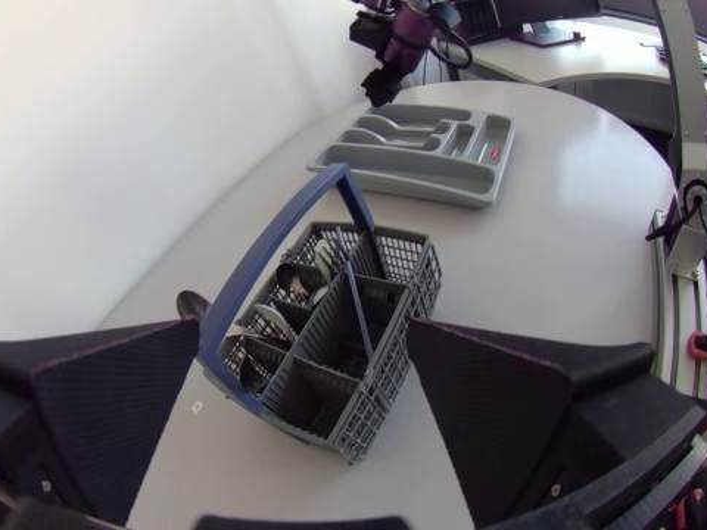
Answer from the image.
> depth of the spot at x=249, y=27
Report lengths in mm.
689 mm.
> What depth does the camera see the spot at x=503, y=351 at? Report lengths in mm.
63 mm.
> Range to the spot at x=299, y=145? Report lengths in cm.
84.1 cm.
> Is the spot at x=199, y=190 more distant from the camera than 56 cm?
Yes.
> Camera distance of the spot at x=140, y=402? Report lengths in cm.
5.9 cm.
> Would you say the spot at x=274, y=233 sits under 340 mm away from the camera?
Yes.
